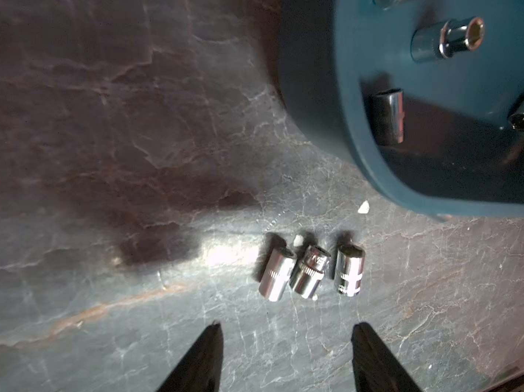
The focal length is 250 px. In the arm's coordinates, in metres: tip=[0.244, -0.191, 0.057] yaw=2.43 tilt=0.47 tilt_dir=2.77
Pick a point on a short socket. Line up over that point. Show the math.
Short socket: pixel (281, 262)
Where the gripper would land: (250, 268)
Gap right in the image ≈ 0.013 m
Gap up in the image ≈ 0.006 m
Image right, in the arm's axes = (cos(yaw), sin(yaw)) = (cos(2.43), sin(2.43)) = (-0.757, 0.653)
Image up, in the arm's axes = (-sin(yaw), cos(yaw)) = (-0.653, -0.757)
Move = gap right × image right + gap up × image up = 0.013 × (-0.757, 0.653) + 0.006 × (-0.653, -0.757) = (-0.014, 0.004) m
Target = tip + move = (0.244, -0.191) + (-0.014, 0.004) = (0.230, -0.187) m
Length of the move = √((-0.014)² + 0.004²) = 0.015 m
Already lined up (within 0.02 m)? 0.015 < 0.02, so yes
